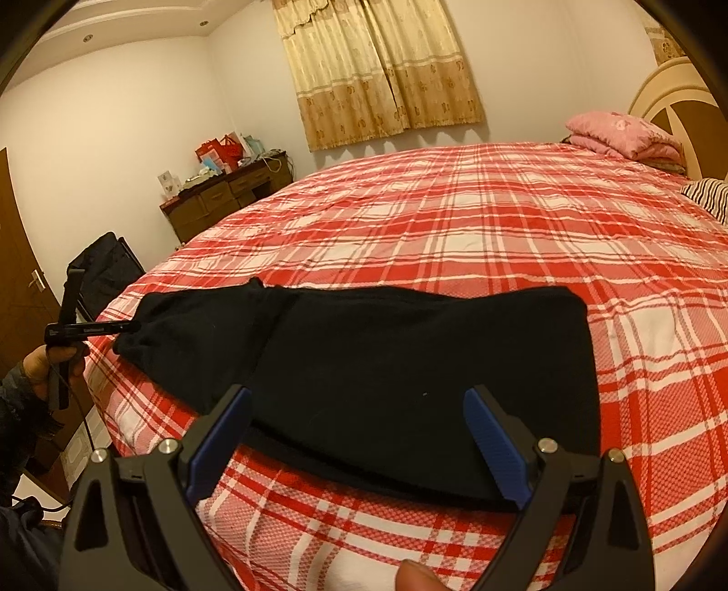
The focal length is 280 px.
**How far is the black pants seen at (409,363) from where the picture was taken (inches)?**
6.2 inches.

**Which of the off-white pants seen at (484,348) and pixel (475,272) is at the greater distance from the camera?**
No off-white pants in this image.

